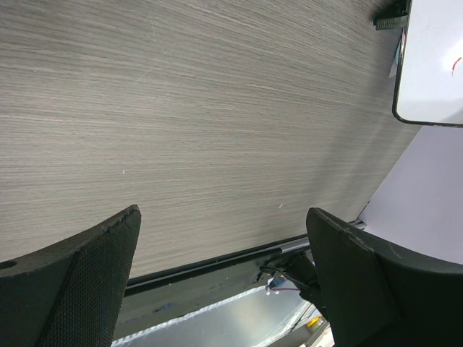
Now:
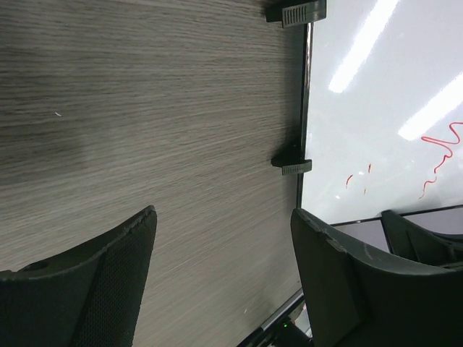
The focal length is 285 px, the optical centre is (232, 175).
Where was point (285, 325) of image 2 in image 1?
[301, 257]
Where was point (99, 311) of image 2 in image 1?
on the gripper
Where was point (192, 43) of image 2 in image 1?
out of view
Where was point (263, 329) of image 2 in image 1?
[282, 250]
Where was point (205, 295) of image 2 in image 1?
[266, 147]
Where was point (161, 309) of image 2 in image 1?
[237, 126]
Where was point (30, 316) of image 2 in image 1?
on the gripper
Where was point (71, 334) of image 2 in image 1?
on the gripper
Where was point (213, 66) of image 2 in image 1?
out of view
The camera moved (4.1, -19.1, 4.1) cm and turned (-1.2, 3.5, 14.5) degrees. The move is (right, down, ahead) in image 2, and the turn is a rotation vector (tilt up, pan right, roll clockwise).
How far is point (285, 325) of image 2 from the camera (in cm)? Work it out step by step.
Match in image 1: (301, 257)
Lens distortion: small
Without the rotation = (301, 257) rotated by (1.2, -3.5, -14.5) degrees = (300, 232)
Parallax in y = 232 − 325 = -93 px
Pixels from centre = 232 − 175 = 57 px
Depth = (focal length × move down − pixels from centre × move ahead) / parallax = (285 × (-19.1) − 57 × 4.1) / (-93) = (-5443.5 − 233.7) / (-93) = -5677.2 / (-93) = 61.0 cm
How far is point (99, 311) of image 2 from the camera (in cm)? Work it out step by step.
Match in image 1: it moves with the camera, so can't triangulate
Depth by eye ≈ 8.2 cm
